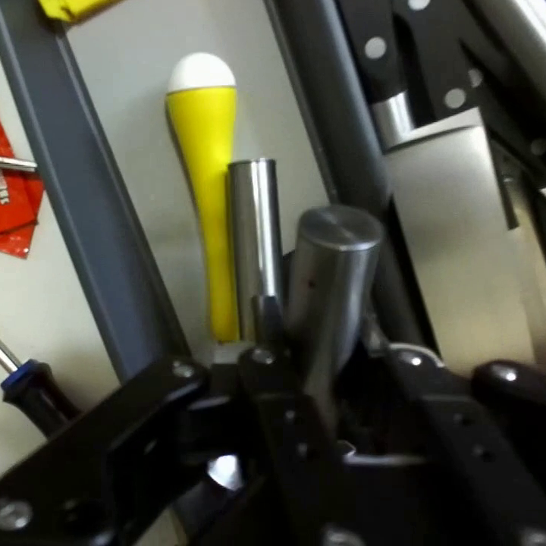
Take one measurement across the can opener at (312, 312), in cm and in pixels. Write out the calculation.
Physical span ≈ 1.8 cm
Edge pixels: (286, 307), (361, 323)
Span in pixels = √((361 − 286)² + (323 − 307)²) = 77 px
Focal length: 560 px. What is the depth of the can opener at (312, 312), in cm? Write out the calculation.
Depth = focal length × physical span / span in pixels = 560 × 1.8 / 77 = 13.1 cm
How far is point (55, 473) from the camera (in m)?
0.09
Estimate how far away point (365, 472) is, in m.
0.09
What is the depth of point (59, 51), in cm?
23.4
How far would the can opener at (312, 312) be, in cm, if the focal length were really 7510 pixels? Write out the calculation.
Depth = focal length × physical span / span in pixels = 7510 × 1.8 / 77 = 175.6 cm
